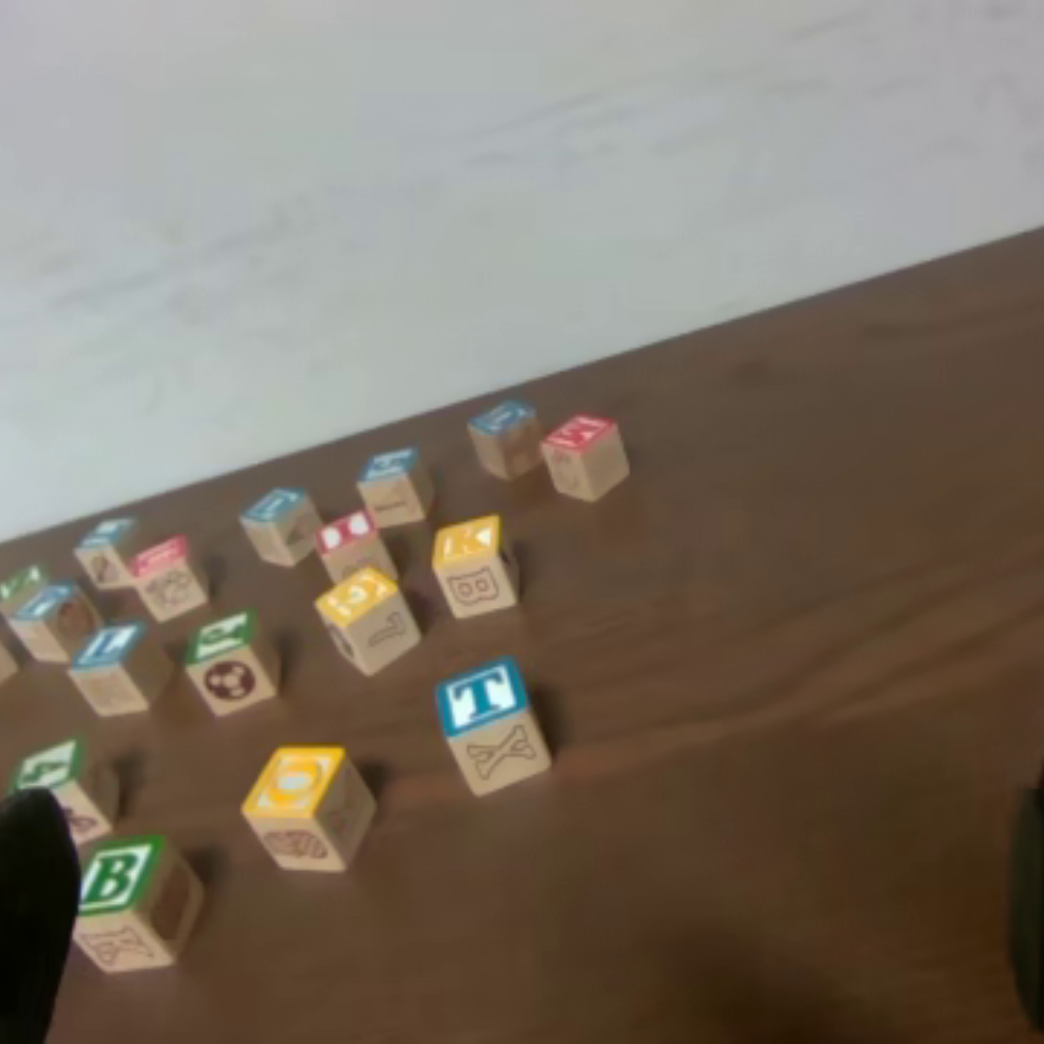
**In the wrist camera image, does the pale block at [140, 885] need to be moved right or left to be at the yellow-faced cube at [308, 810]?**
right

**Is the measured width of the yellow-faced cube at [308, 810] above 63 mm? Write 1 for yes and 0 for no.**
0

